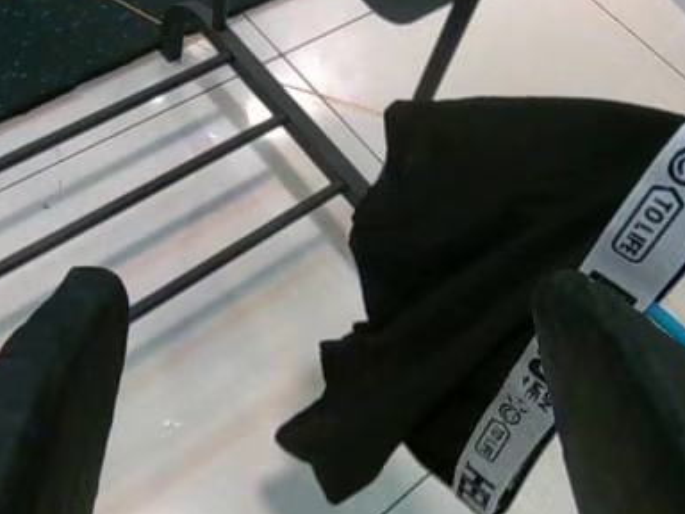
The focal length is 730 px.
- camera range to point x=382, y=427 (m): 0.491
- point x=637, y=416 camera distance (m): 0.082
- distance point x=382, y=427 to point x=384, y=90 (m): 0.648
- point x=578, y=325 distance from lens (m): 0.096
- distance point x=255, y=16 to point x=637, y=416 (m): 1.040
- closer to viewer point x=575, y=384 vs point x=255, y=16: point x=575, y=384
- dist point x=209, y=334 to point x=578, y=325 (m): 0.735
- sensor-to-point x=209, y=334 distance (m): 0.804
